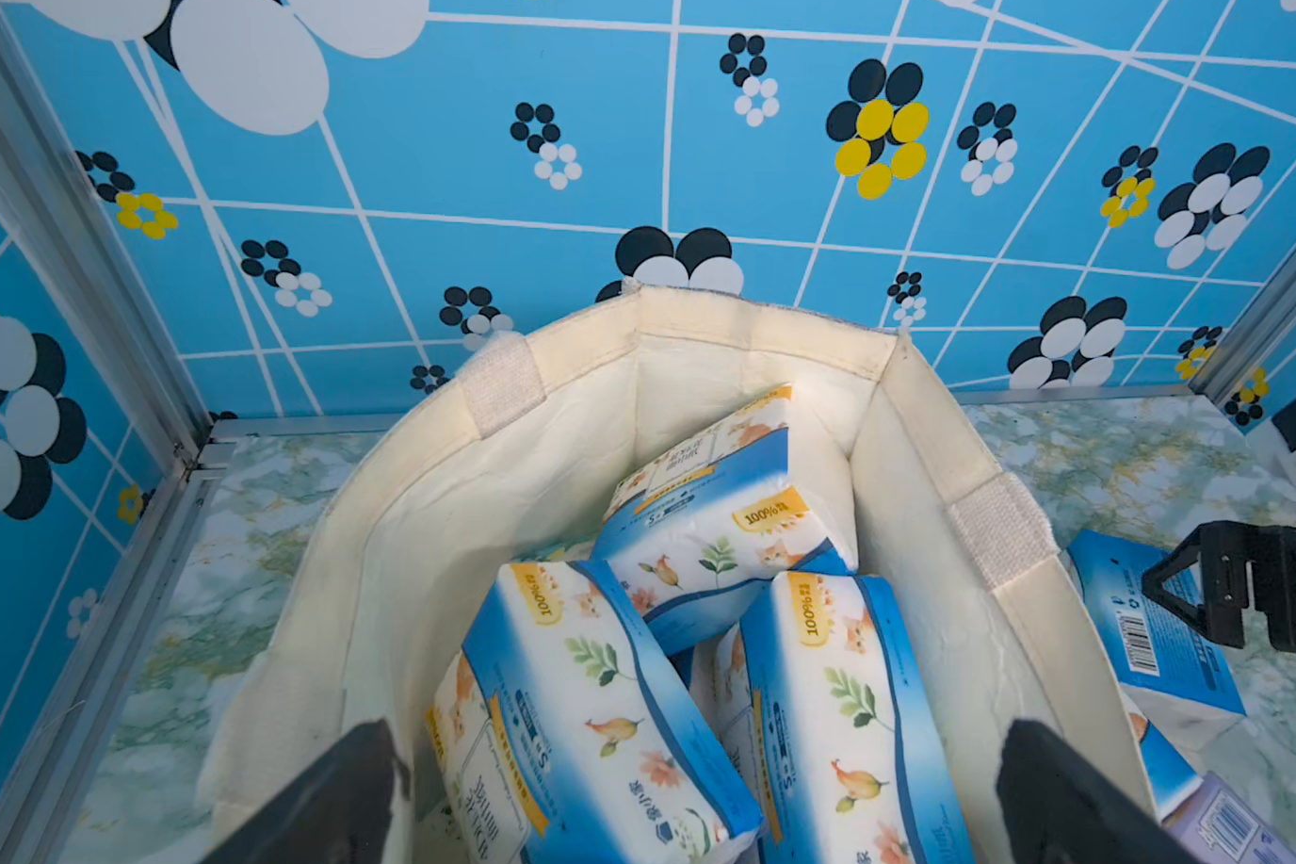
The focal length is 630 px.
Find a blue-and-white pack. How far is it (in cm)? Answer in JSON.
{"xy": [608, 818], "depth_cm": 21.5}
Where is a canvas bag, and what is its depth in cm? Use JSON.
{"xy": [495, 472], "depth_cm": 31.2}
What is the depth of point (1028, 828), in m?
0.088
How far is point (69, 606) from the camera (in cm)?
47.4
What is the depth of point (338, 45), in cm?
44.1
